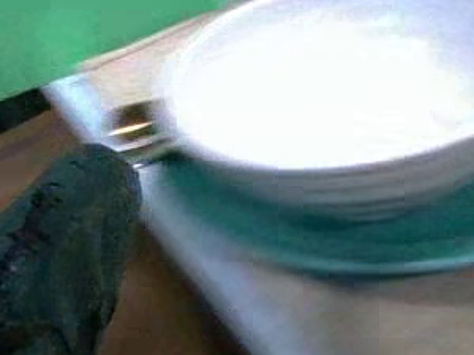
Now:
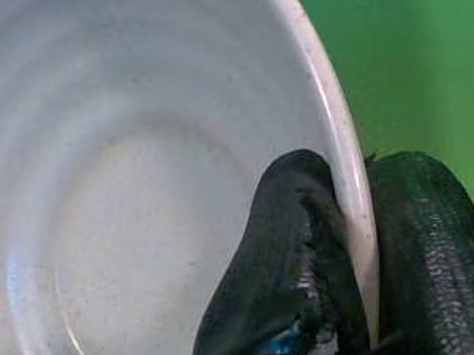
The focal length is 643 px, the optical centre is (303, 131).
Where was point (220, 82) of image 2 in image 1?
out of view
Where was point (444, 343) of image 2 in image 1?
on the gripper
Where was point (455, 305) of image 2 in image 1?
on the gripper
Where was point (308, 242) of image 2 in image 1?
on the gripper
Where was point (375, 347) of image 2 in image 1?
on the gripper
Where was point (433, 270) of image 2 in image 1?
on the gripper
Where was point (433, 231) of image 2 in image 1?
on the gripper
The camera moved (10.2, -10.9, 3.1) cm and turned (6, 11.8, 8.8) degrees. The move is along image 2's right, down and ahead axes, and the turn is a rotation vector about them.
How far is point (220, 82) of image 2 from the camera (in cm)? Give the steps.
In image 1: out of view, so can't triangulate
Depth by eye ≈ 13.0 cm
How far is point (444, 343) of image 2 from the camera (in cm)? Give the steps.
In image 1: it moves with the camera, so can't triangulate
Depth by eye ≈ 6.0 cm
